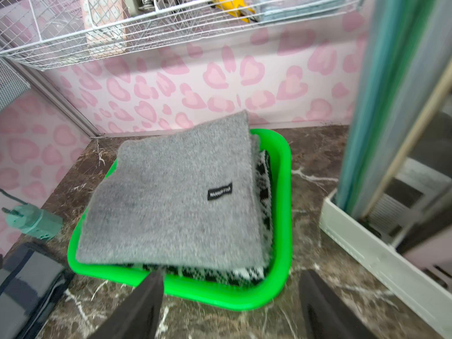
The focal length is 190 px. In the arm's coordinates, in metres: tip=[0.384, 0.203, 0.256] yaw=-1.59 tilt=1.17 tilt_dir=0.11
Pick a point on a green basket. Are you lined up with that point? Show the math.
Green basket: pixel (233, 298)
Where the gripper would land if lowered vertically: (277, 322)
Error right in the image: about -0.038 m
Error up in the image: about 0.015 m
Image right, in the arm's axes = (cos(yaw), sin(yaw)) = (cos(-1.59), sin(-1.59)) = (-0.019, -1.000)
Image up, in the arm's axes = (-sin(yaw), cos(yaw)) = (1.000, -0.019)
Move = error right * image right + error up * image up = -0.038 * (-0.019, -1.000) + 0.015 * (1.000, -0.019) = (0.016, 0.038) m
Target = tip + move = (0.384, 0.203) + (0.016, 0.038) = (0.400, 0.241) m
Length of the move = sqrt(0.016^2 + 0.038^2) = 0.041 m
Lined up (within 0.02 m)? 0.041 >= 0.02, so no
